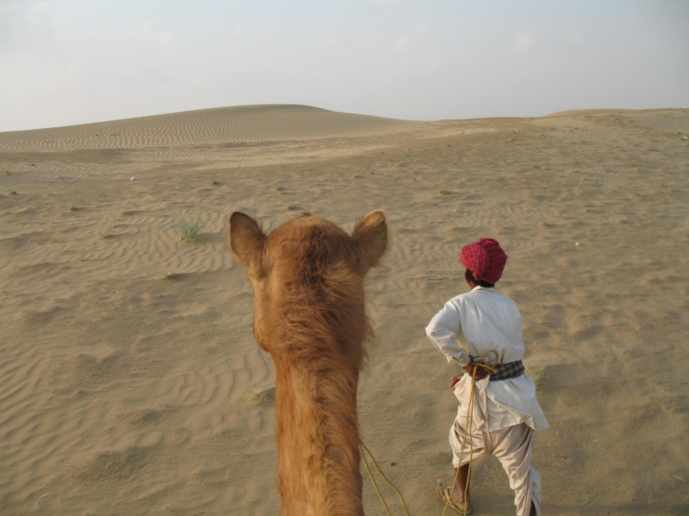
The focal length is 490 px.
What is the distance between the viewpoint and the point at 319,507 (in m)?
1.41

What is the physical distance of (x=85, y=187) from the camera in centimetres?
1369

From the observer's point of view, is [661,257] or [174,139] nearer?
[661,257]

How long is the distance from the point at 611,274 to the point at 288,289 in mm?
7403

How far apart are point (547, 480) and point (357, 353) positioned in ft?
9.73

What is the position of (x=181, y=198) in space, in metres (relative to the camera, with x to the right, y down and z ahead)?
(-4.04, -1.48, 12.21)

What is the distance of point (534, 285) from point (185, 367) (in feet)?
16.5

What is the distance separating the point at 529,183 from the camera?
44.5 feet

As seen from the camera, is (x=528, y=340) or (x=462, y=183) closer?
(x=528, y=340)

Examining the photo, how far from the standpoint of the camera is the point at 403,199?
39.7ft

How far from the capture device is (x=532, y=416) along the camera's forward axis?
2.76 meters

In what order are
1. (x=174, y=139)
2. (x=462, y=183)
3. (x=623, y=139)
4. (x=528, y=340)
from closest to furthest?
(x=528, y=340)
(x=462, y=183)
(x=623, y=139)
(x=174, y=139)

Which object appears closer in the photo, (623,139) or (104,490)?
(104,490)

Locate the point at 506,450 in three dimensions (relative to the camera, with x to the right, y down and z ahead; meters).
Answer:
(0.96, 1.14, 2.92)

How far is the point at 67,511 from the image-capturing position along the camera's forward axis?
363 centimetres

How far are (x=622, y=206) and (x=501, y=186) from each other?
2.98 meters

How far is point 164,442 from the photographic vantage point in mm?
4270

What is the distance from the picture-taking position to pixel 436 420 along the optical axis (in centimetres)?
450

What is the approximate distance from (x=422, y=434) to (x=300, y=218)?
298 centimetres

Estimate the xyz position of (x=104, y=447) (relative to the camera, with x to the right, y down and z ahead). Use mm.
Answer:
(-2050, 1623, 4211)

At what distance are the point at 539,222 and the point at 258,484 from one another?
8447mm

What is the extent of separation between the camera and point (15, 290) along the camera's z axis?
6918 mm

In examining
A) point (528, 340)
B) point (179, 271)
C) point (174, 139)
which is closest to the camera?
point (528, 340)
